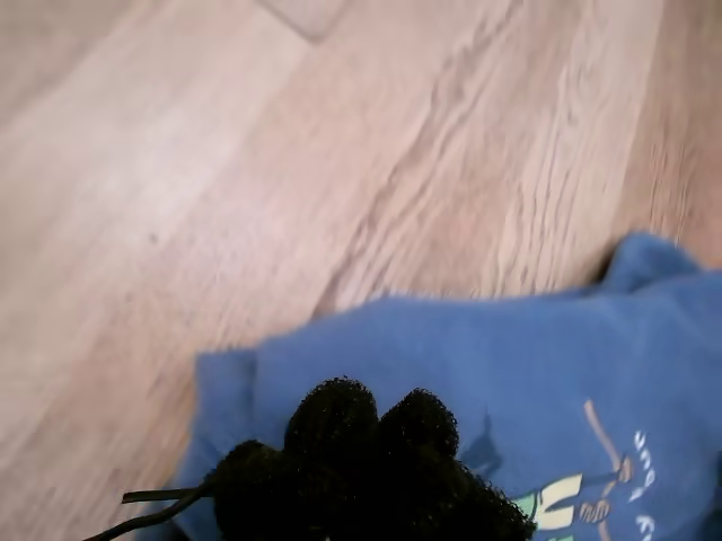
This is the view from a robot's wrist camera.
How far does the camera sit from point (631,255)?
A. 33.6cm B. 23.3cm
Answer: B.
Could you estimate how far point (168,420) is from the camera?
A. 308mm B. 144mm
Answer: B.
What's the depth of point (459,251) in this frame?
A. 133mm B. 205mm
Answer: B.
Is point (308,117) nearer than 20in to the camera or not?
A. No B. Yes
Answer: B.
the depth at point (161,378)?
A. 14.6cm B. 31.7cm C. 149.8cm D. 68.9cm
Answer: A.
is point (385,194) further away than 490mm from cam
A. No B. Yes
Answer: A.
